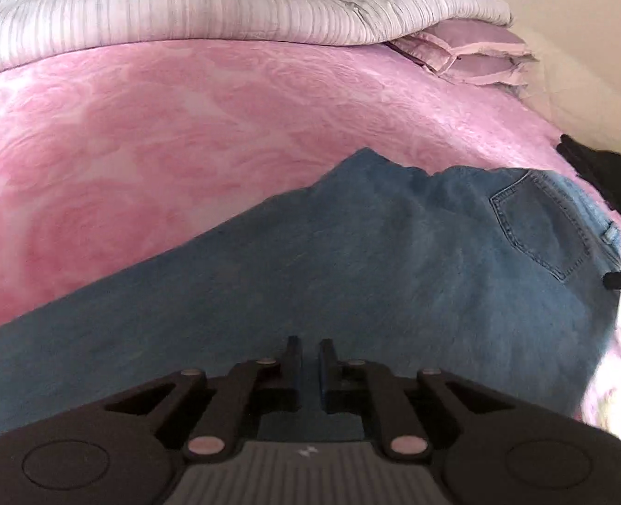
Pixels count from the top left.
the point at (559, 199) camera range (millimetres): 316
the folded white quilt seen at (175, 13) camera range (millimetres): 465
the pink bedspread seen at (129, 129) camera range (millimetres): 292
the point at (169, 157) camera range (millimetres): 274
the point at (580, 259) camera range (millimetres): 276
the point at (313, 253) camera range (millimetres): 205
